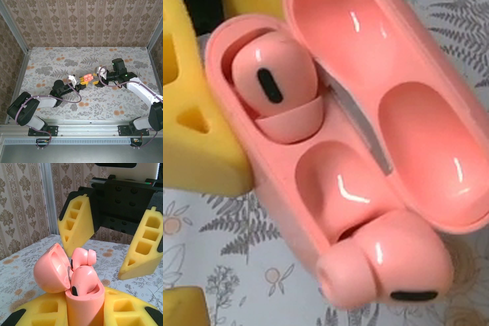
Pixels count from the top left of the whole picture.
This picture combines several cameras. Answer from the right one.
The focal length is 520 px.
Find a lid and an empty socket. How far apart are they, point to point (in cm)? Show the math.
Lid: pixel (430, 93), depth ≈ 9.2 cm
Empty socket: pixel (341, 186), depth ≈ 10.2 cm
Gap in the image plane ≈ 2.4 cm
Depth gap = 10.2 - 9.2 = 1.0 cm
Distance = √(gap in the image plane² + depth gap²) = √(2.4² + 1.0²) = 2.6 cm
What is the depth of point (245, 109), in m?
0.100
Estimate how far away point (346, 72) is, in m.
0.100
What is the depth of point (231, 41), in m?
0.104
